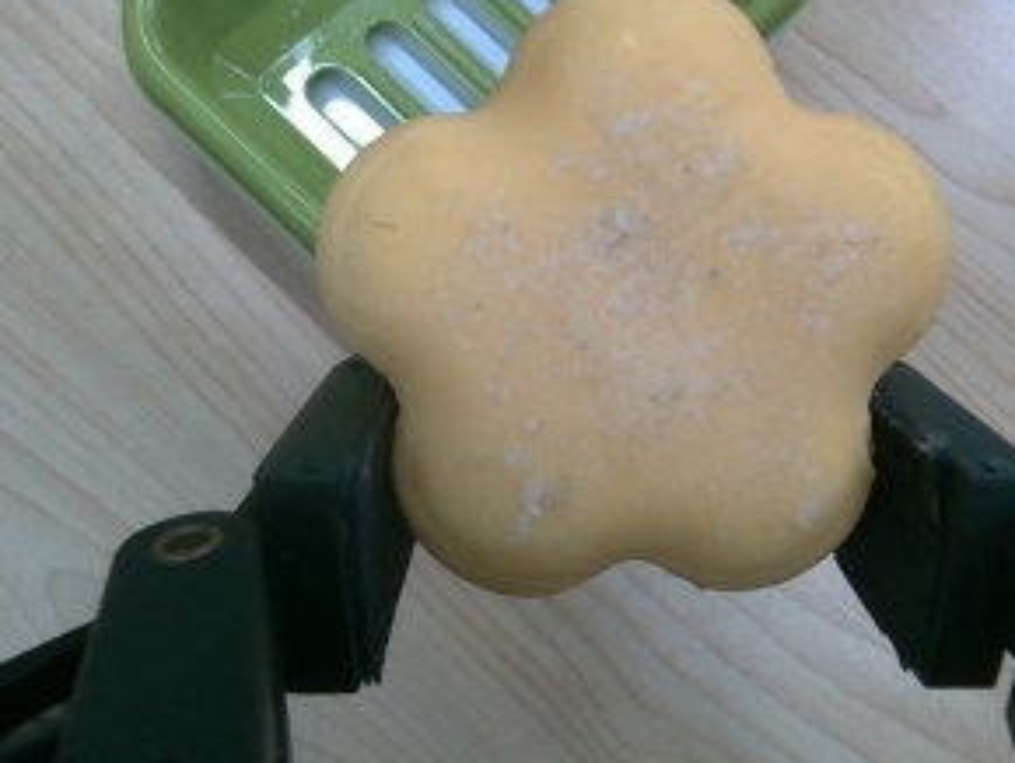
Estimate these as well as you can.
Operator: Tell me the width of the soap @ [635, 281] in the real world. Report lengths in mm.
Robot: Just about 59 millimetres.
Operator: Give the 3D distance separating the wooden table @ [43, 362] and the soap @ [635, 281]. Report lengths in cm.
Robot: Close to 15 centimetres.
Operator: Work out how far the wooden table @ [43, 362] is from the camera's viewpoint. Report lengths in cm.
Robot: Its depth is about 16 centimetres.
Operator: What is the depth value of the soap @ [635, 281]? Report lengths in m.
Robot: It's roughly 0.07 metres from the lens.
